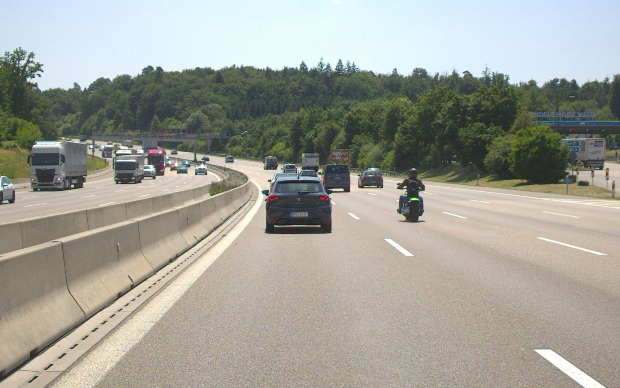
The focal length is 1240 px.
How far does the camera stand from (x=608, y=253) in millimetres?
22840

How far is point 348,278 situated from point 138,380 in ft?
29.4

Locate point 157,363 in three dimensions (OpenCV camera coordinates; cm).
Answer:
(-121, 134, 984)

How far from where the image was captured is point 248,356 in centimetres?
1016

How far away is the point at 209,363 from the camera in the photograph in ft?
32.1

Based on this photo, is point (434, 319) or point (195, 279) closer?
point (434, 319)

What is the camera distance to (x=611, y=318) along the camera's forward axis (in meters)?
12.9

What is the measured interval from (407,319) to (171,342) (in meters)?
3.03

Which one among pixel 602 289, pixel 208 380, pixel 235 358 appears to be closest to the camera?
pixel 208 380

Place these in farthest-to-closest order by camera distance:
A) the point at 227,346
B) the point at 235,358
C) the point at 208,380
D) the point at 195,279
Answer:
the point at 195,279 > the point at 227,346 > the point at 235,358 > the point at 208,380

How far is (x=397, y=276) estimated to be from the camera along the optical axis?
17974 mm

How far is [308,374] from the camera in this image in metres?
9.43

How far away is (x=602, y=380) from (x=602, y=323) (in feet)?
11.6

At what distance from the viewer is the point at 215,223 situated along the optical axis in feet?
100

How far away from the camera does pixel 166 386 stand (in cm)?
877

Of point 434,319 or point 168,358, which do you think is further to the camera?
point 434,319

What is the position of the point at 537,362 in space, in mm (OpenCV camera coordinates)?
(1822, 1338, 9872)

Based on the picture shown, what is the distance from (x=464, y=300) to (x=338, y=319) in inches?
100.0

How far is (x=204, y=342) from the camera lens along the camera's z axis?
11034 millimetres

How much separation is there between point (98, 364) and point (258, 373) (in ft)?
4.43

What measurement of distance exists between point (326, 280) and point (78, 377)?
27.6 ft

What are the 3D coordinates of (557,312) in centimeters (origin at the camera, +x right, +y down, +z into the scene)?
(270, 128, 1348)

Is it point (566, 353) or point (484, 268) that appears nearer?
point (566, 353)
